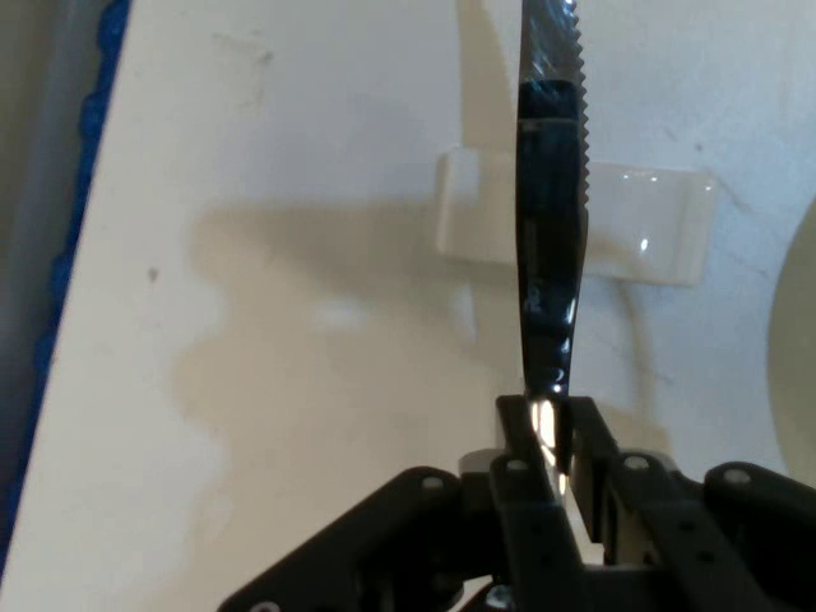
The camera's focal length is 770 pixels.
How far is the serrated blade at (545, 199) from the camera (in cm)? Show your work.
True size ≈ 1.5 cm
Edge pixels: (517, 199), (585, 199)
Size in pixels = 585 − 517 = 68 px
Distance = focal length × true size / size in pixels = 770 × 1.5 / 68 = 17.0 cm
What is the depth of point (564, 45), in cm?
17.3
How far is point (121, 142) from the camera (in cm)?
24.5
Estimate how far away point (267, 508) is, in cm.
25.5
